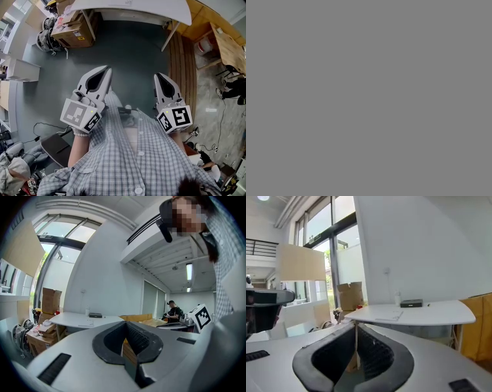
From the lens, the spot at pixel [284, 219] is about 9.2 feet away.
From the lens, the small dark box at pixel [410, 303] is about 3.4 feet away.
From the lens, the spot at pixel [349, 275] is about 7.0 feet away.
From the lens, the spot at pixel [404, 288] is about 4.5 feet away.
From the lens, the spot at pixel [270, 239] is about 9.4 feet away.
